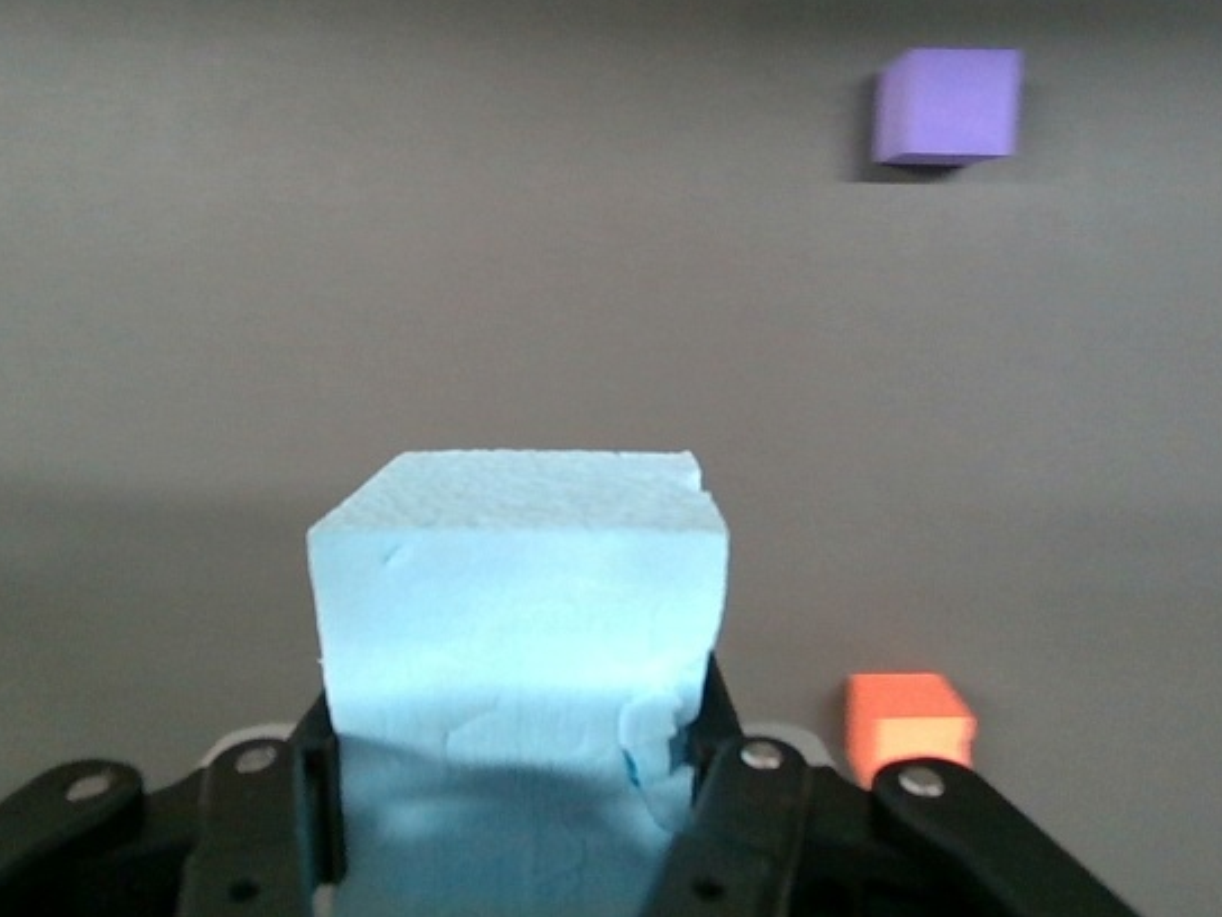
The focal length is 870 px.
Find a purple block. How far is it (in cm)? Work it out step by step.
Pixel: (949, 102)
Opposite edges: (876, 105), (1015, 109)
Size in pixels = sqrt((1015 - 876)**2 + (109 - 105)**2) = 139 px
Real size ~ 8.1 cm
Depth = focal length * real size / size in pixels = 870 * 8.1 / 139 = 50.7 cm
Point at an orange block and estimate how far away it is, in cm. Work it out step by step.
Pixel: (904, 718)
Opposite edges: (847, 730), (972, 726)
Size in pixels = sqrt((972 - 847)**2 + (730 - 726)**2) = 125 px
Real size ~ 8.3 cm
Depth = focal length * real size / size in pixels = 870 * 8.3 / 125 = 57.8 cm
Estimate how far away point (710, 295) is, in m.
0.58
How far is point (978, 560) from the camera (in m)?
0.60
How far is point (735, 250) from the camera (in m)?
0.58
